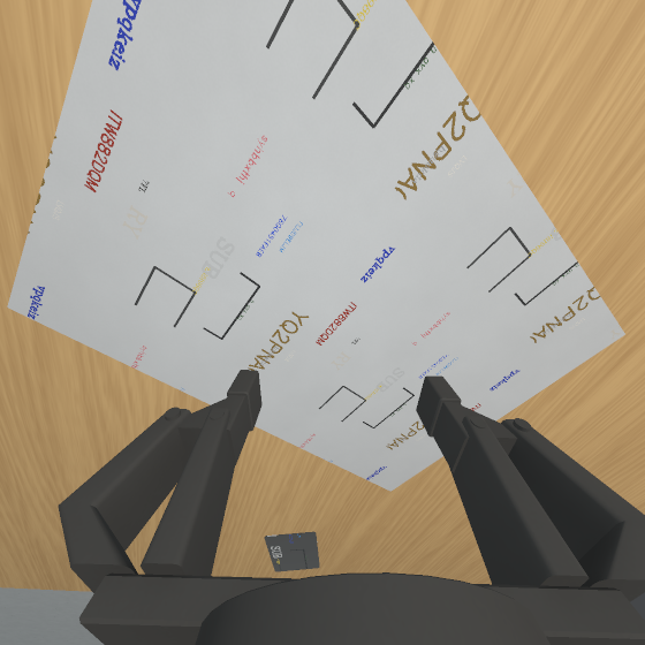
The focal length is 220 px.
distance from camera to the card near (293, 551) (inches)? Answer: That's 9.6in.
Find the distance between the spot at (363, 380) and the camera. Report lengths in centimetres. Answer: Close to 14.8cm.
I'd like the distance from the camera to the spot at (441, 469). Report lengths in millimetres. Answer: Maybe 195mm.
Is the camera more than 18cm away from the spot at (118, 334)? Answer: no
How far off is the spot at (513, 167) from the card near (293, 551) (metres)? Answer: It's about 0.375m.
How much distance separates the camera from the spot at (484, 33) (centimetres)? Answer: Somewhere near 8.2cm.
